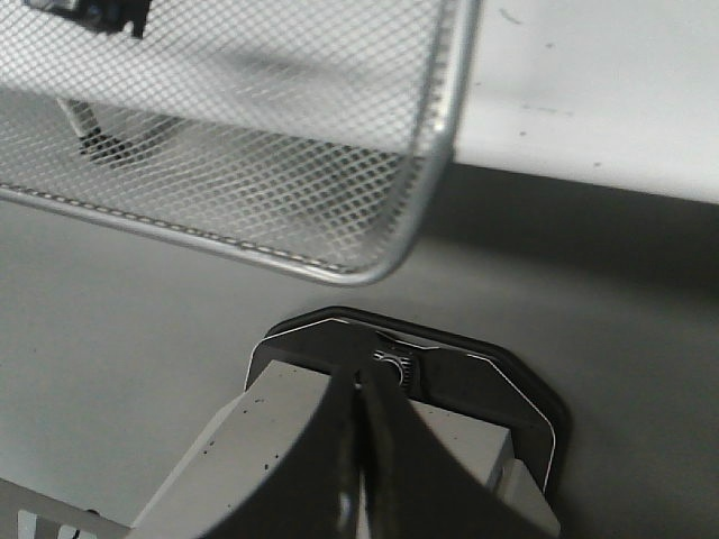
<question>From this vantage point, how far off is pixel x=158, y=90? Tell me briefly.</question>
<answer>From the viewpoint of this photo, pixel x=158, y=90 is 30 centimeters away.</answer>
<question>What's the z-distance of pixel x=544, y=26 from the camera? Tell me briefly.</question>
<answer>Relative to the camera, pixel x=544, y=26 sits at a depth of 24 centimeters.</answer>
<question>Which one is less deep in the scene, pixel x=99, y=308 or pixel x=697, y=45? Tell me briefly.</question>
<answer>Of the two, pixel x=99, y=308 and pixel x=697, y=45, the one nearest the camera is pixel x=697, y=45.</answer>
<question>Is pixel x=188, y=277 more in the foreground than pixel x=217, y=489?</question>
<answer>No</answer>
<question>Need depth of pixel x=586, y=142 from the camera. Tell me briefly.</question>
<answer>In camera coordinates, pixel x=586, y=142 has a depth of 23 centimeters.</answer>
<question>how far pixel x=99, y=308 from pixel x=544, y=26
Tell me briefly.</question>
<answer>A straight line from pixel x=99, y=308 to pixel x=544, y=26 would be 116 centimeters long.</answer>
